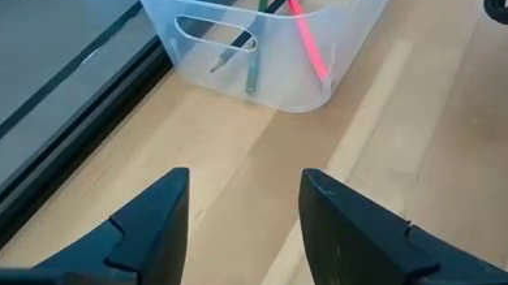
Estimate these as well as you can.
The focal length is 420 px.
### What's the remaining forward stroke to the longer pen at x=245, y=37 (cm)?
about 16.3cm

### In the eye-in-hand camera, how far vertically is the longer pen at x=245, y=37 from the gripper's approach line (cm)?
up by 1.2cm

